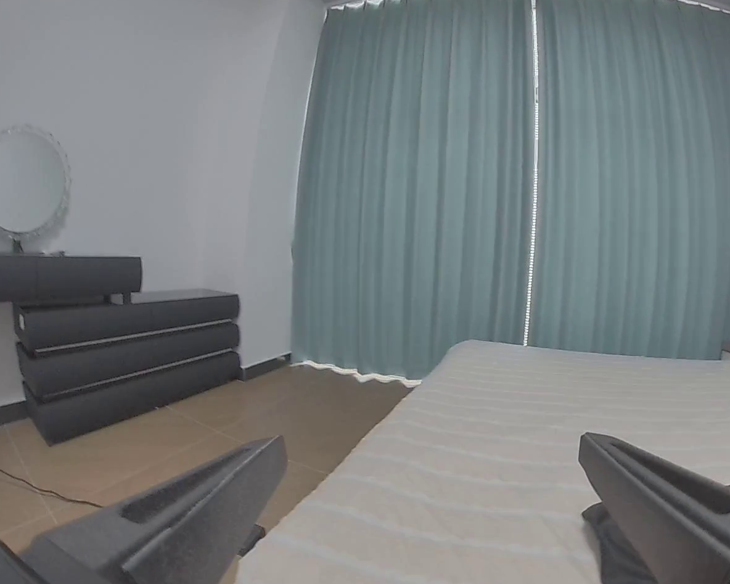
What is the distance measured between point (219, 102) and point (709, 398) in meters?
2.993

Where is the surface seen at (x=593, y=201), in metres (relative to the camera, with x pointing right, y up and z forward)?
(1.283, 0.529, 1.490)

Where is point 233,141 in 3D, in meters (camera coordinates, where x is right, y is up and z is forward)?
(-0.909, 0.983, 2.005)

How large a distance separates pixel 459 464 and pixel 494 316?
1415 mm

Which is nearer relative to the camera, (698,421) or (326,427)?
(698,421)

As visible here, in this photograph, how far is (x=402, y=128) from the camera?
2001 millimetres

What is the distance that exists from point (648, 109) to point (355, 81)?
2.025 meters

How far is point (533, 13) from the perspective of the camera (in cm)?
152.2

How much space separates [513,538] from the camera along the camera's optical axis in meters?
0.331

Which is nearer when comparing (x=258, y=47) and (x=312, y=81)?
(x=258, y=47)

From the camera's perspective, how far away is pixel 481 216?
1800 millimetres

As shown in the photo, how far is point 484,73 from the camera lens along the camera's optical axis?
1716mm

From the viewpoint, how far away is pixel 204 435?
4.369ft

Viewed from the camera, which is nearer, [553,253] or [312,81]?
[553,253]

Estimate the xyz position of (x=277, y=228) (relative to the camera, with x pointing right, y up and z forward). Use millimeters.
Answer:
(-622, 440, 2255)

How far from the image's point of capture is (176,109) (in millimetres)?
1703

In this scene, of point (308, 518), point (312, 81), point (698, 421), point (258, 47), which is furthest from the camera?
point (312, 81)

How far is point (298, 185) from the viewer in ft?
7.788

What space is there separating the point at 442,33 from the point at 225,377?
2688 mm

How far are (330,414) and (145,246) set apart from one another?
139.2cm

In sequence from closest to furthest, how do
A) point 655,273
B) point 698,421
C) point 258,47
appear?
point 698,421, point 655,273, point 258,47

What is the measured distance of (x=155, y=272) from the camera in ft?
5.846

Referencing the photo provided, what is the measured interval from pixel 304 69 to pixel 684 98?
269.5cm
